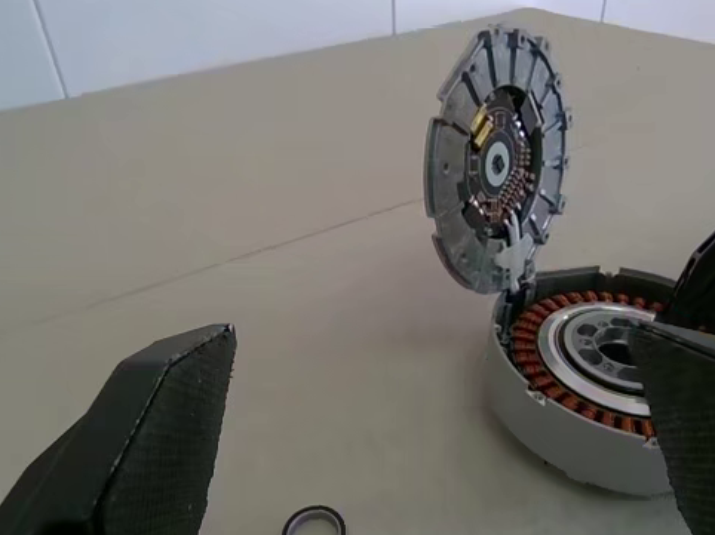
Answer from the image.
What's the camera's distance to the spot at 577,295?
It's 22.6 centimetres away.

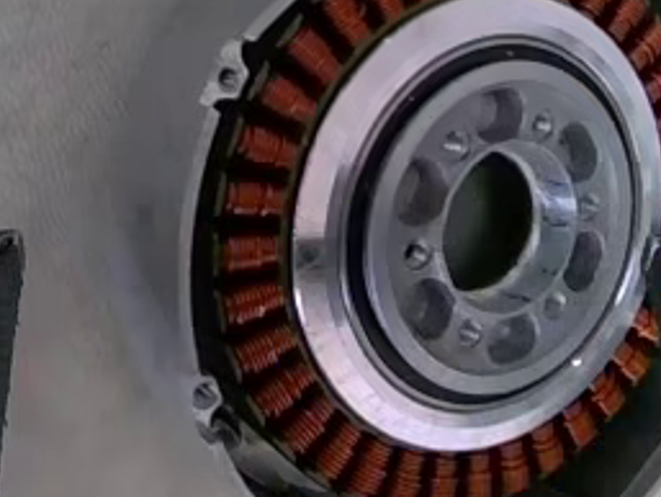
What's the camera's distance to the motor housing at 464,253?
It's 14.9 centimetres away.

